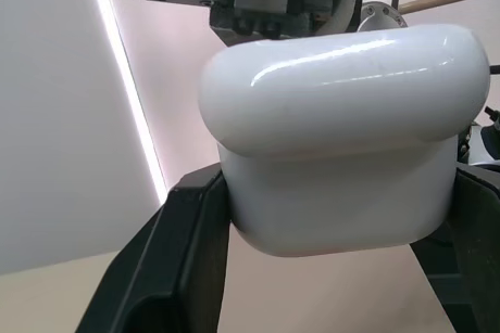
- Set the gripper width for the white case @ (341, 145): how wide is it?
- 4.5 cm
